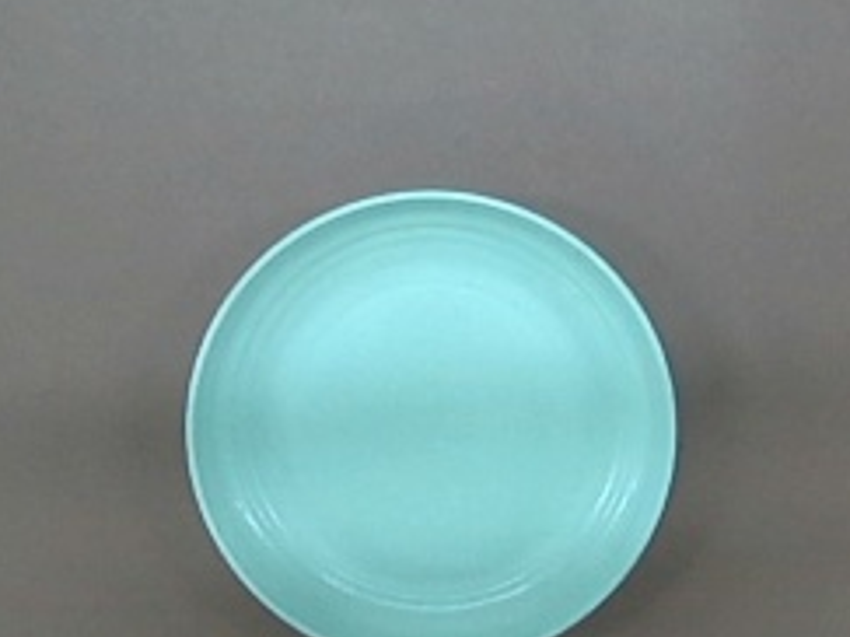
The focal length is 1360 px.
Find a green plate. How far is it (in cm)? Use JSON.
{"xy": [431, 407], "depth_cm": 57.0}
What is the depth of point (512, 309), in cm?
56.3
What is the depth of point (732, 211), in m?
0.562
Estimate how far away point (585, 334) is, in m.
0.563
